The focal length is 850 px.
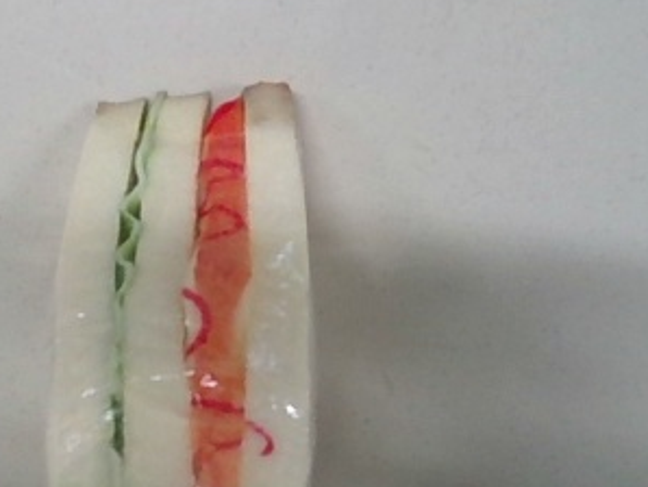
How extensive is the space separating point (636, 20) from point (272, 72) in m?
0.082

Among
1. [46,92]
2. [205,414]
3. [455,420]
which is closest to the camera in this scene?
[205,414]

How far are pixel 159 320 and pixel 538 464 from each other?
0.387 feet

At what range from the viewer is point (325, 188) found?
20.7cm

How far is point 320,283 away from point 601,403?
3.07 inches

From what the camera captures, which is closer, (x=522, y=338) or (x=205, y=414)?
(x=205, y=414)

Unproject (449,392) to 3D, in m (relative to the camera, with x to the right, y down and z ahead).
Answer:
(0.031, 0.038, 0.219)

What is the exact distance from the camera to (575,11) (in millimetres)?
204

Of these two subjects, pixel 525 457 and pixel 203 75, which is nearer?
pixel 203 75

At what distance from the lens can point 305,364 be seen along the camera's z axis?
155 mm

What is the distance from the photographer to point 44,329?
0.208 meters

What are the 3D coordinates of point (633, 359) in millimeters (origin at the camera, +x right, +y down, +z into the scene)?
(76, 30, 220)

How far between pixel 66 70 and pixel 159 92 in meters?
0.023

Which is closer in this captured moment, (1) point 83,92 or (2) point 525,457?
(1) point 83,92

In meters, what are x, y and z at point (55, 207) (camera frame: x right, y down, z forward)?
(-0.066, -0.009, 0.203)

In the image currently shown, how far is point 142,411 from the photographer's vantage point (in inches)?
5.80

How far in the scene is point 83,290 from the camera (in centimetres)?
15.9

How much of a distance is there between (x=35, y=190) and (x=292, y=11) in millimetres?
74

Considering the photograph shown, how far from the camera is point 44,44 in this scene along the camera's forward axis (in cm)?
19.7

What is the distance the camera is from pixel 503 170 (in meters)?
0.210

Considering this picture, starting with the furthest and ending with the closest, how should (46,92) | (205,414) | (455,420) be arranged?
(455,420) > (46,92) > (205,414)

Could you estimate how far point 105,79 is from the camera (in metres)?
0.199
